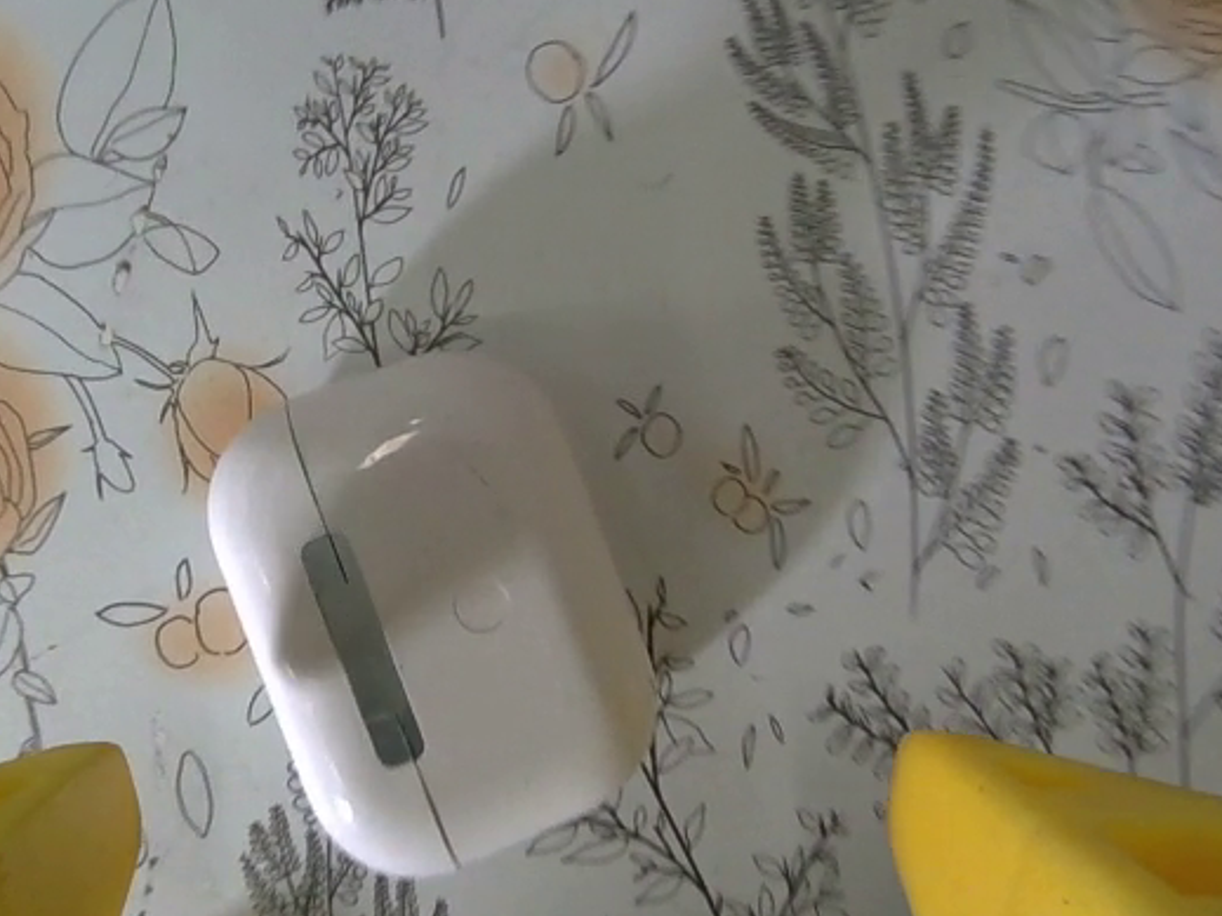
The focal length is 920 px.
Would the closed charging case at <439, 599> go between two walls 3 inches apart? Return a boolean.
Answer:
True
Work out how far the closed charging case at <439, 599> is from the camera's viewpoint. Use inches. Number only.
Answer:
4.1
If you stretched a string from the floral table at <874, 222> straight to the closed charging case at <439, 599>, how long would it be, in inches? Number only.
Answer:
3.2
